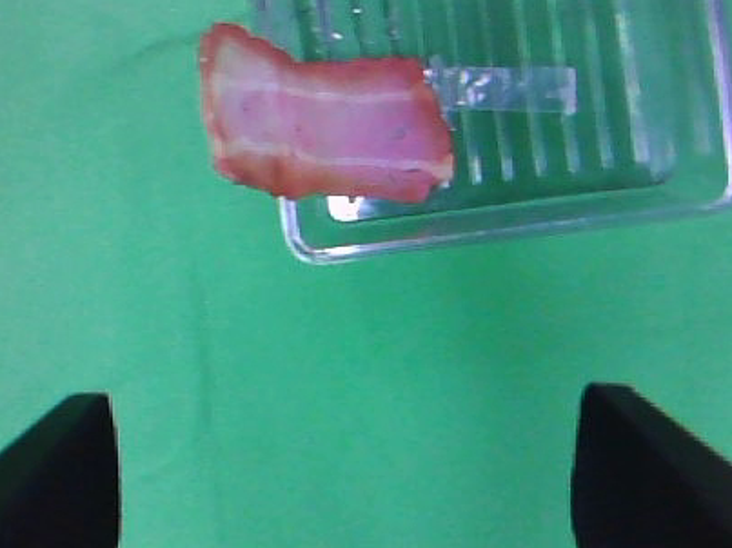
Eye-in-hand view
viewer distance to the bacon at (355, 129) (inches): 12.0
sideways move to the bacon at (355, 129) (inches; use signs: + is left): -0.3
